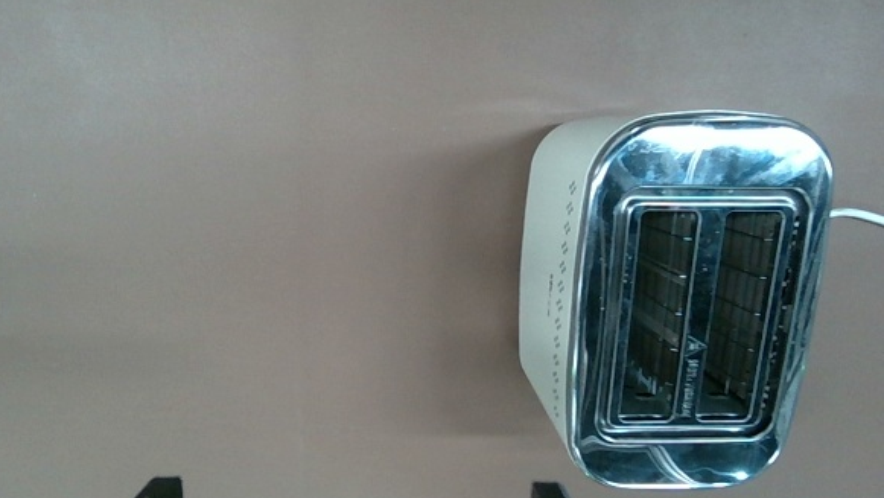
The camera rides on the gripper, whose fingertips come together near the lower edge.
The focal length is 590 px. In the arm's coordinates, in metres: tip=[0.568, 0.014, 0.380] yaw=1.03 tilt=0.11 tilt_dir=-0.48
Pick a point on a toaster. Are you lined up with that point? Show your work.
Toaster: at (676, 227)
Going straight down, the gripper lands at: (381, 253)
Offset right in the image: about 0.191 m
Offset up in the image: about 0.043 m
Image right, in the arm's axes = (cos(yaw), sin(yaw)) = (cos(1.03), sin(1.03)) = (0.515, 0.857)
Image up, in the arm's axes = (-sin(yaw), cos(yaw)) = (-0.857, 0.515)
Move = offset right * image right + offset up * image up = 0.191 * (0.515, 0.857) + 0.043 * (-0.857, 0.515) = (0.062, 0.186) m
New position = tip + move = (0.568, 0.014) + (0.062, 0.186) = (0.630, 0.200) m
Length of the move = sqrt(0.062^2 + 0.186^2) = 0.196 m
Lined up (within 0.02 m)? 0.196 >= 0.02, so no
